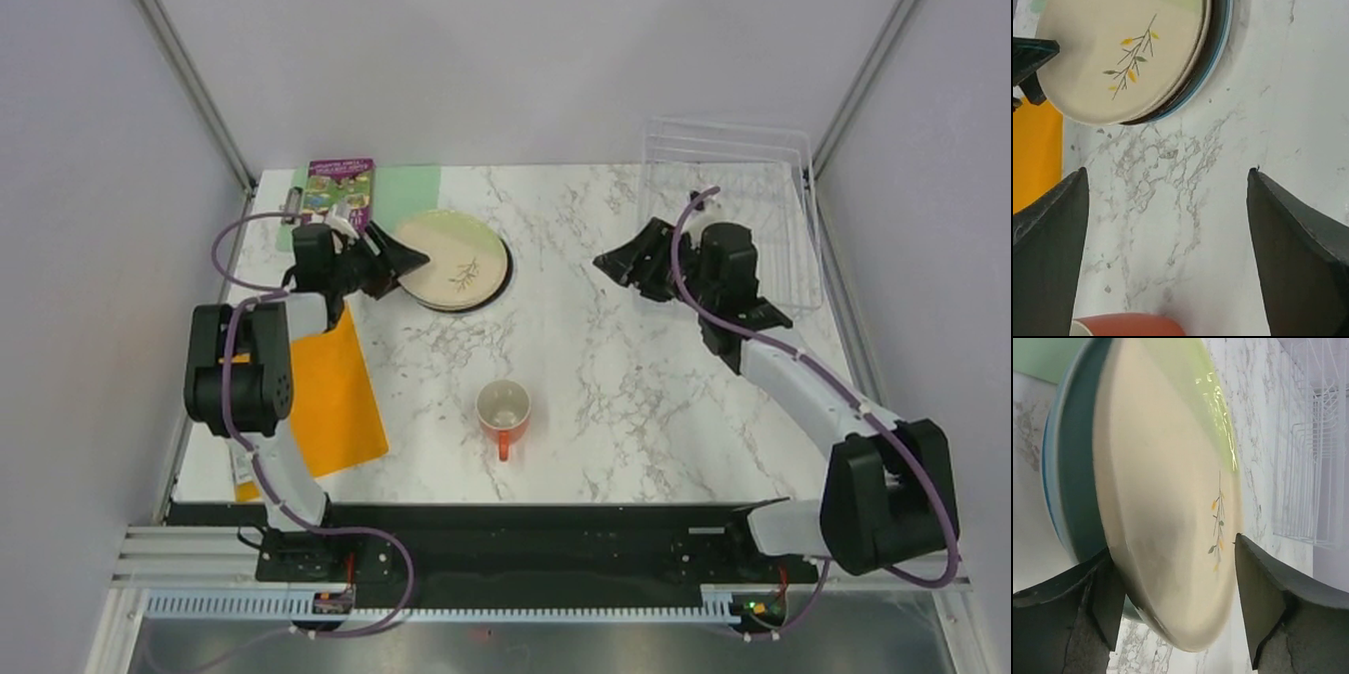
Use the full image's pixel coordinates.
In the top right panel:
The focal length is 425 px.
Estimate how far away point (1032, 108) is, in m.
0.66
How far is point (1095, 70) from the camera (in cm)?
45.0
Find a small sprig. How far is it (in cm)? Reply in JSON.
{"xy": [1136, 59], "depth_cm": 42.6}
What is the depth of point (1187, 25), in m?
0.39
